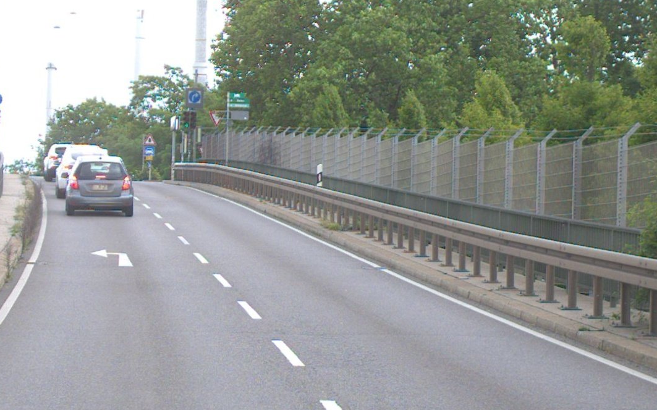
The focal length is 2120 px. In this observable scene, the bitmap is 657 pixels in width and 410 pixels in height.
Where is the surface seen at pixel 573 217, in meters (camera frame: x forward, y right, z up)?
(31.28, 3.59, -0.19)

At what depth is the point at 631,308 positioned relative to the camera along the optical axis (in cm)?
2653

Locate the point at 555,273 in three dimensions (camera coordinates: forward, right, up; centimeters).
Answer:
(3136, 333, -100)

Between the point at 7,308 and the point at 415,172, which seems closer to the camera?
the point at 7,308

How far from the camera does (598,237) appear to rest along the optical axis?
28.6 meters

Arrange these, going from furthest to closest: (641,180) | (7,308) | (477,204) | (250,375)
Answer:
(477,204)
(641,180)
(7,308)
(250,375)

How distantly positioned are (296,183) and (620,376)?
43526 millimetres

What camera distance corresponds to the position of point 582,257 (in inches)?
1039

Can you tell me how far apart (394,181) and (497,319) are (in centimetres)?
2448

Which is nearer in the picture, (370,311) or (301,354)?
(301,354)

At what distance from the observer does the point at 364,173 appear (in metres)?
55.8

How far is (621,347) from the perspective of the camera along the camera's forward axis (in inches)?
847

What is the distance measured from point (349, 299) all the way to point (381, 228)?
17218mm

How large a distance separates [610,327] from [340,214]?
2558cm

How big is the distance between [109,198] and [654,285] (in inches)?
1338

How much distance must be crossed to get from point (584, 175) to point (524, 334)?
730 centimetres

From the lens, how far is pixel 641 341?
21655 mm

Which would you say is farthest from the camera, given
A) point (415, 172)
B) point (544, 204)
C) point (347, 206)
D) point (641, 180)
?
point (347, 206)

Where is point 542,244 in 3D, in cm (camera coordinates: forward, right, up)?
(2847, 287, -52)

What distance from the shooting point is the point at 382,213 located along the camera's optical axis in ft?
151

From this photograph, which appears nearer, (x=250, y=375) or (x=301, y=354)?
(x=250, y=375)

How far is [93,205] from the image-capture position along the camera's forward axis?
2192 inches

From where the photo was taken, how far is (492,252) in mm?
36419
